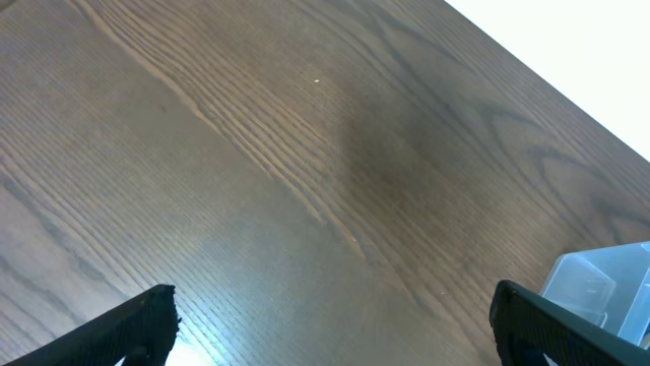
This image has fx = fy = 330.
So how far away from us is the spot at <381, 160> in this picture?
Answer:
~40.0cm
Can you estimate how far the spot at <268, 307> is from the spot at <613, 340>?
Answer:
~32.4cm
How much farther away does the spot at <194, 197> sit than the spot at <613, 340>?
Answer:
~30.2cm
What depth does the camera see the spot at <31, 206> at?
Answer:
~33.9cm
Depth estimate for the spot at <268, 307>, please.
Answer:
~34.6cm
Please estimate how far the spot at <113, 303> lies from the spot at <194, 197>.
Answer:
~13.1cm
